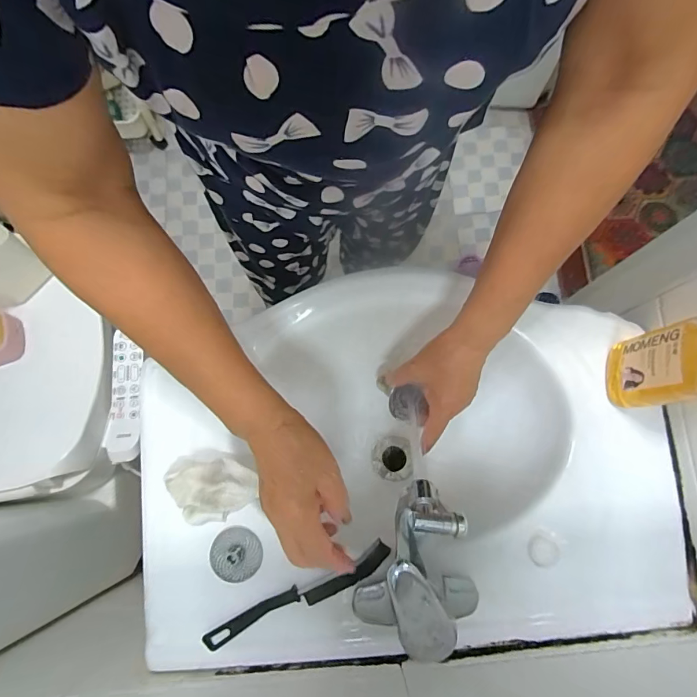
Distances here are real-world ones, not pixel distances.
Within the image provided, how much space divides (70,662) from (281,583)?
448mm

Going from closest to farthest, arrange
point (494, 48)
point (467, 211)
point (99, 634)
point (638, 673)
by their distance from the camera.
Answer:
1. point (494, 48)
2. point (638, 673)
3. point (99, 634)
4. point (467, 211)

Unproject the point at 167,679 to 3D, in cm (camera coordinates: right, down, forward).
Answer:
(-18.8, 34.4, 39.8)

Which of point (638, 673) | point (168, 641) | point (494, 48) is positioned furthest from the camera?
point (638, 673)

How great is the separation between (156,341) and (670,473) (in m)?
0.54

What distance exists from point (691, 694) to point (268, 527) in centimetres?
49.0

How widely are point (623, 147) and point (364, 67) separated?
0.17 meters

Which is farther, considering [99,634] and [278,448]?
[99,634]

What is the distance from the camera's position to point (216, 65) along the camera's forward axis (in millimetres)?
216

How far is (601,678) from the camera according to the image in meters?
0.49

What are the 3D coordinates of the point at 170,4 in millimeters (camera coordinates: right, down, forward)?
(-81, -154, 193)

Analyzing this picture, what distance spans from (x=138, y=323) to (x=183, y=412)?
189 mm

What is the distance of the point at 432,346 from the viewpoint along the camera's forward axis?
398mm

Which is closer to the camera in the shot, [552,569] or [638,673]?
[552,569]

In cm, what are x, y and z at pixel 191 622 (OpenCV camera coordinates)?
(-16.3, 28.4, 40.2)

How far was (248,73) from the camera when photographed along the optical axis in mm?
220

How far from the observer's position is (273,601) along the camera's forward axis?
16.09 inches

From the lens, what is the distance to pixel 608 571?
1.351 feet

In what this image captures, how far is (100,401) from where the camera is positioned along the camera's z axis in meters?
0.70

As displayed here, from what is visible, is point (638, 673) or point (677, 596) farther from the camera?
point (638, 673)

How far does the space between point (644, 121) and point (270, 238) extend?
0.46 metres

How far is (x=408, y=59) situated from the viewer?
0.786 feet

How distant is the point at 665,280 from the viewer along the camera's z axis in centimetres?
89.5
